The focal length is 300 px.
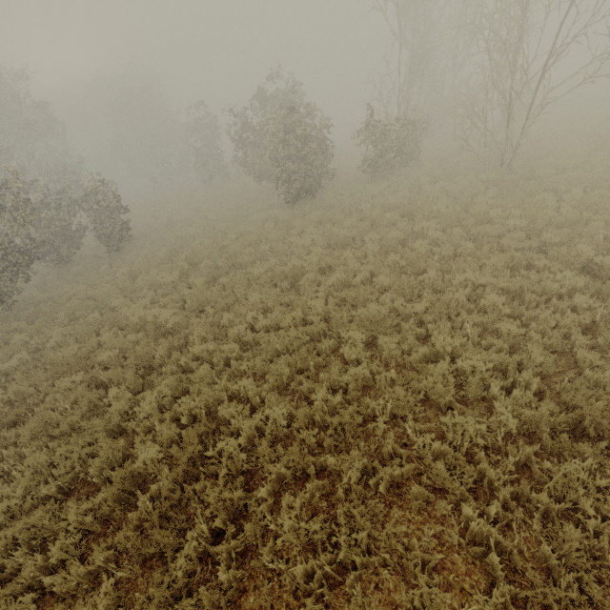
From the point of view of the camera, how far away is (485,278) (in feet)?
23.3

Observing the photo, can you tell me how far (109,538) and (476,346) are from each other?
274 inches

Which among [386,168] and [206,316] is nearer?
[206,316]

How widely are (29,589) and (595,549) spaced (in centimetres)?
706

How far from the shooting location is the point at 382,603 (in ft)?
11.1

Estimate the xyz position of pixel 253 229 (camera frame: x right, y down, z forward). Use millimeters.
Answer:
(-2599, -3791, 15258)

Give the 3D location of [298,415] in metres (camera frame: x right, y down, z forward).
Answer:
(-0.11, 1.92, 5.31)

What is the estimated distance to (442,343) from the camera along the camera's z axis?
5.76 m

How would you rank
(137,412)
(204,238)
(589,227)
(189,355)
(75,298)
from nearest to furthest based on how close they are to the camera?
(137,412), (189,355), (589,227), (75,298), (204,238)

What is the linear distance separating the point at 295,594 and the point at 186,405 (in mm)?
3680

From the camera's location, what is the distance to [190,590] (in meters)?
3.89

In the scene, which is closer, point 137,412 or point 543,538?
point 543,538

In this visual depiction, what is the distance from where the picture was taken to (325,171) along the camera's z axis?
19.3 meters

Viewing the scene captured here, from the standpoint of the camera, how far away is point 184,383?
668 centimetres

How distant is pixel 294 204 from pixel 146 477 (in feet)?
51.6

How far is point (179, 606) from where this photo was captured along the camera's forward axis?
360 cm

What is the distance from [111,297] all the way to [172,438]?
879 centimetres

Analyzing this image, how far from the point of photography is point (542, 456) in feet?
14.0

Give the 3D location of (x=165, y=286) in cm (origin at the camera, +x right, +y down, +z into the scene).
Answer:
(-544, -72, 1189)

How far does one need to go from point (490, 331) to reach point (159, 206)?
31.4m

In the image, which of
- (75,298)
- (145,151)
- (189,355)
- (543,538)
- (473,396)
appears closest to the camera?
(543,538)

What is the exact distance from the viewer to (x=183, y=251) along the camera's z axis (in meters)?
15.6

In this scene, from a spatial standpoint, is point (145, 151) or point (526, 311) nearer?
point (526, 311)
